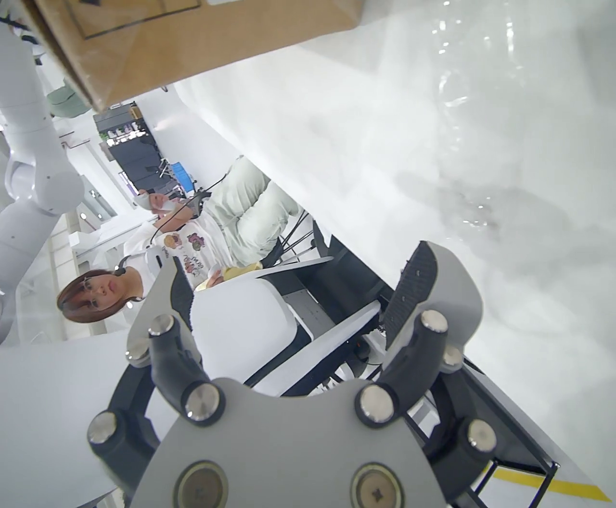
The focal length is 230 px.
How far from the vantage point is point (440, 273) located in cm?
8.3

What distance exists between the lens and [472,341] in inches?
8.52

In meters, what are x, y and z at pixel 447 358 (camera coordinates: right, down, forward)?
(0.048, 0.037, 0.073)

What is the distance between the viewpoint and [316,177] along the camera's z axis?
0.955 feet

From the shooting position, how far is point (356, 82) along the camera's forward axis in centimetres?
17.3

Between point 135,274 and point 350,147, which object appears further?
point 135,274

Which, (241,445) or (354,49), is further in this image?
(354,49)

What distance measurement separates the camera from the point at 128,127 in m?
4.626

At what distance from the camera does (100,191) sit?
5053 mm

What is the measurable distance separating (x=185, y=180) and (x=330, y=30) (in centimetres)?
454.9

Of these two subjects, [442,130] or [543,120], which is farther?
[442,130]

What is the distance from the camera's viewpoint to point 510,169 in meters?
0.120

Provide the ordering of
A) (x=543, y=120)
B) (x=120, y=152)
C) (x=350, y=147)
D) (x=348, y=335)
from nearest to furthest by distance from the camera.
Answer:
(x=543, y=120) → (x=350, y=147) → (x=348, y=335) → (x=120, y=152)

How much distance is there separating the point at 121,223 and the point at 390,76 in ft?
22.465

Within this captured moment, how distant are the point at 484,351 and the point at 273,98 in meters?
0.359

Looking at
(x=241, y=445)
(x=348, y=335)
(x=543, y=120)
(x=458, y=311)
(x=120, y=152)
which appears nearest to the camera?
(x=241, y=445)

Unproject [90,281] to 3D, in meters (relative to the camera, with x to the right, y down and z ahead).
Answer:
(-0.743, 0.126, 0.767)

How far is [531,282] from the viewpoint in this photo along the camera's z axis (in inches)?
5.57

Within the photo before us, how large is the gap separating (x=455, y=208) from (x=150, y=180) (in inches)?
243.78

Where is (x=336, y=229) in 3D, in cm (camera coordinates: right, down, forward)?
(4.8, -2.2, 32.3)

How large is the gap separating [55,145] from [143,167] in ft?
18.681

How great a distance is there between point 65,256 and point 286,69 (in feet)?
23.853

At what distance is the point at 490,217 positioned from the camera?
0.473ft
